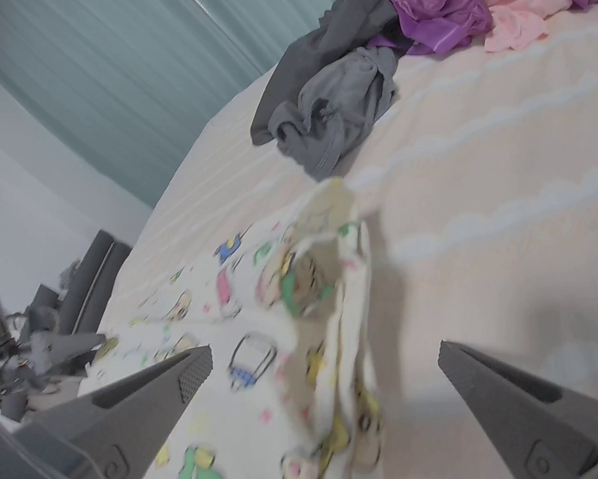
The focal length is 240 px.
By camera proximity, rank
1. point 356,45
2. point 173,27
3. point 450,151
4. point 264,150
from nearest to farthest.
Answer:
point 450,151 < point 356,45 < point 264,150 < point 173,27

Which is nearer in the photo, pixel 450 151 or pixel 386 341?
pixel 386 341

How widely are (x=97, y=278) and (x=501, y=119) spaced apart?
230.9 centimetres

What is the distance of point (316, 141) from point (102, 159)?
2438mm

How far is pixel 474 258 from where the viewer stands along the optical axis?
0.101 meters

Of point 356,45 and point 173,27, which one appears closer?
point 356,45

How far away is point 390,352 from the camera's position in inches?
4.18

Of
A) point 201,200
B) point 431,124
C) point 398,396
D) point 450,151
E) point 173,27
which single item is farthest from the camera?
point 173,27

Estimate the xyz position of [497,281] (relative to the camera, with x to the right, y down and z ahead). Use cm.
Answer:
(8.9, 2.0, 8.8)

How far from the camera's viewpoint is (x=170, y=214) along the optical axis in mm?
583

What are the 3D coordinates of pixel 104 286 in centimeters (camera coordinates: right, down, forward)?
(-153.2, 37.3, 161.9)

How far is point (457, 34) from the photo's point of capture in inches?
6.61

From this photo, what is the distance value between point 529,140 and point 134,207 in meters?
2.646

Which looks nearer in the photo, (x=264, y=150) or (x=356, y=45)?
(x=356, y=45)

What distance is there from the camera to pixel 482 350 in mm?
80

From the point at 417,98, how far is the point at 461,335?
207mm

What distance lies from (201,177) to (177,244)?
0.217 meters

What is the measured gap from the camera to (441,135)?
6.00 inches

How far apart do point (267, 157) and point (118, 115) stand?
1956 mm

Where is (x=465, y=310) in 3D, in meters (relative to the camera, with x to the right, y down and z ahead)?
(0.074, 0.033, 0.093)

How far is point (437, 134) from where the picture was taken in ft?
0.508

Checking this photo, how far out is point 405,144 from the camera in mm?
172

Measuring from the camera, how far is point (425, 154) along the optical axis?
15.4cm
